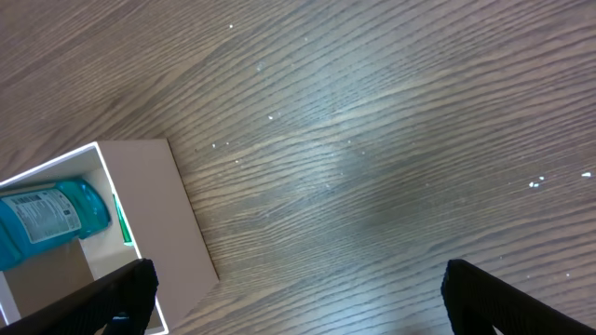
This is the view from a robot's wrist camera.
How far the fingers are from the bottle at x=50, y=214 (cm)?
Around 35.6 cm.
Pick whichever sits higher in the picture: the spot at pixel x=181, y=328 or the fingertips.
The fingertips.
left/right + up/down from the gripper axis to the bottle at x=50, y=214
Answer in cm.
Left 27.0 cm; down 11.3 cm.
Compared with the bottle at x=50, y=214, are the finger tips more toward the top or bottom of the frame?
Bottom.
